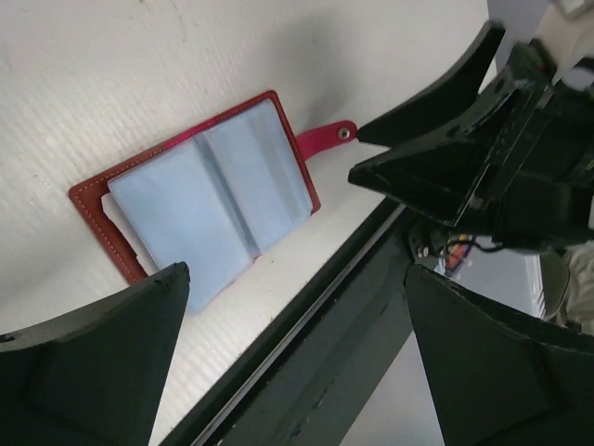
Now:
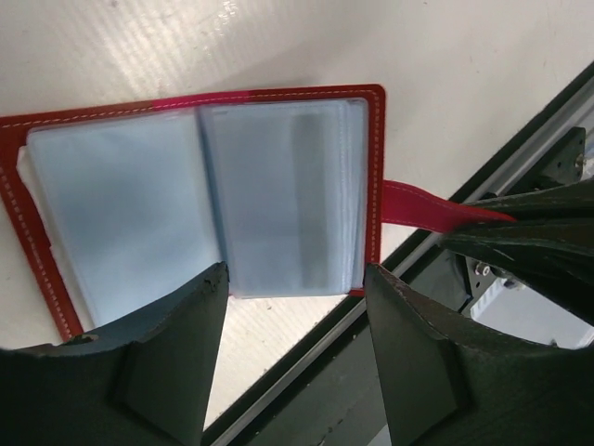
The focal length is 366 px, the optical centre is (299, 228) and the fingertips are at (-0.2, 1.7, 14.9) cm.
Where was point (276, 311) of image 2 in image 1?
[277, 266]
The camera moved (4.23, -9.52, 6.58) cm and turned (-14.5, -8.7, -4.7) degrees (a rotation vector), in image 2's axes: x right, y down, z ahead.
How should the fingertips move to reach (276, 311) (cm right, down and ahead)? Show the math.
Match in image 1: (277, 266)
Lens distortion: small
Without the rotation = (277, 266) rotated by (14.5, 8.7, 4.7) degrees = (334, 173)
Disparity in y = 173 - 311 = -138 px
Pixels from centre = 173 - 228 = -55 px
Depth = (focal length × move down - pixels from centre × move ahead) / disparity = (366 × (-9.52) - (-55) × 6.58) / (-138) = (-3484.32 - (-361.9)) / (-138) = -3122.42 / (-138) = 22.6 cm
Right of the camera = (x - centre x) × depth / focal length = (276 - 299) × 22.6 / 366 = -1.4 cm
Down from the camera = (y - centre y) × depth / focal length = (311 - 228) × 22.6 / 366 = 5.1 cm
Offset = (right, down, depth) - fingertips = (-1.4, 5.1, 22.6) - (-0.2, 1.7, 14.9) = (-1.2, 3.4, 7.7) cm
Is that point where the fingertips would close? no
